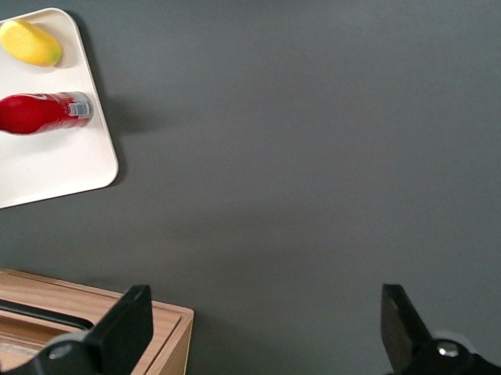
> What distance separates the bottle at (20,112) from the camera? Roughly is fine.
18 in.
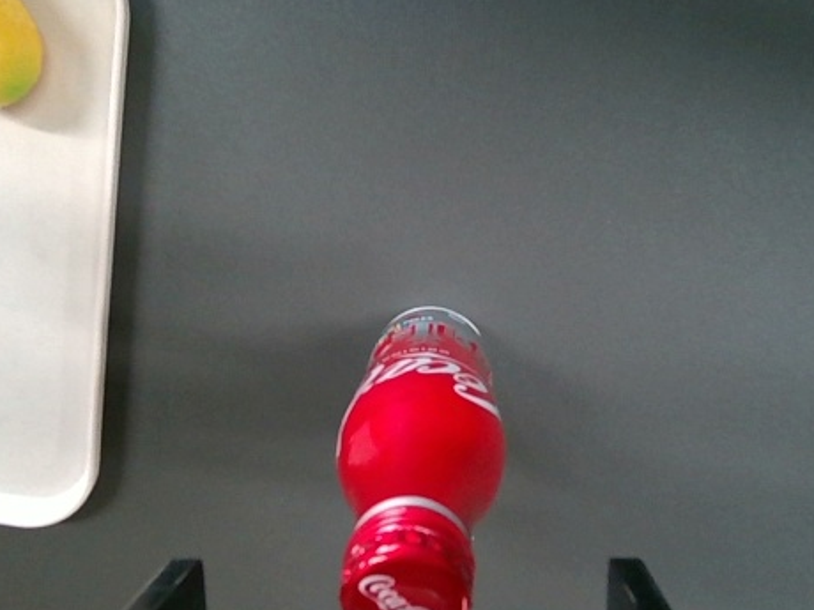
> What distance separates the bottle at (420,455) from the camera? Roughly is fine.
7 in.
